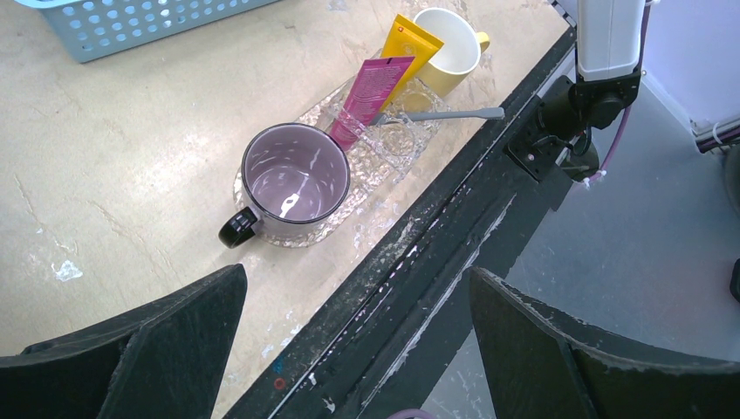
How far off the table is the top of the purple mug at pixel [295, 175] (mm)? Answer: about 89 mm
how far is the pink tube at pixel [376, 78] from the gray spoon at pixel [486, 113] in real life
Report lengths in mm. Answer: about 118 mm
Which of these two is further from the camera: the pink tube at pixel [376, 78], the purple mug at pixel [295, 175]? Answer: the purple mug
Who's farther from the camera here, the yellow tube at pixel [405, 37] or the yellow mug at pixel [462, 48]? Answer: the yellow mug
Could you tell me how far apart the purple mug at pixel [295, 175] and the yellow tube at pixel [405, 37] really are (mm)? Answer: about 170 mm
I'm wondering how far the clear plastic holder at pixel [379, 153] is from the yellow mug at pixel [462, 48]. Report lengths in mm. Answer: about 170 mm
